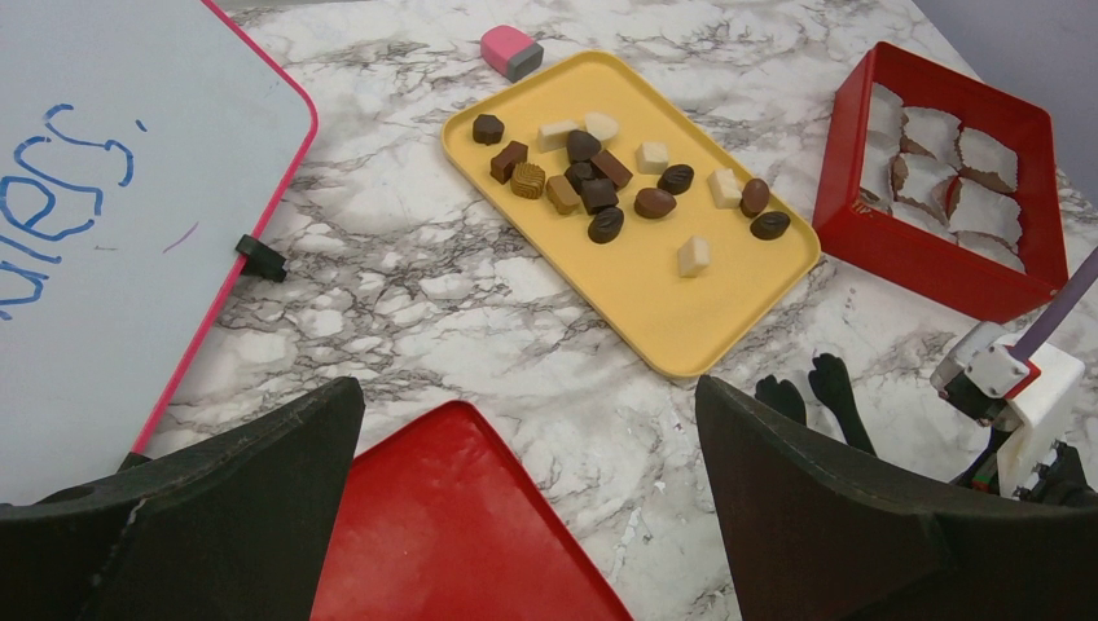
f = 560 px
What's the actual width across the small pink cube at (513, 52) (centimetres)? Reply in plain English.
The real width of the small pink cube at (513, 52) is roughly 5.7 cm.
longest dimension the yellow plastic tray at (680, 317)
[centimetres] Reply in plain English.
The length of the yellow plastic tray at (680, 317) is about 31.0 cm.
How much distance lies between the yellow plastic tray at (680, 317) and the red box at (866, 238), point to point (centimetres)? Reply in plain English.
The distance separating the yellow plastic tray at (680, 317) and the red box at (866, 238) is roughly 18.7 cm.
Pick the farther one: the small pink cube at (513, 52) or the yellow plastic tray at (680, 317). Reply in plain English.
Measured from the camera, the farther of the small pink cube at (513, 52) and the yellow plastic tray at (680, 317) is the small pink cube.
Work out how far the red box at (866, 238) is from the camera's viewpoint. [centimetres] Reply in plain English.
The red box at (866, 238) is at a depth of 48.7 cm.
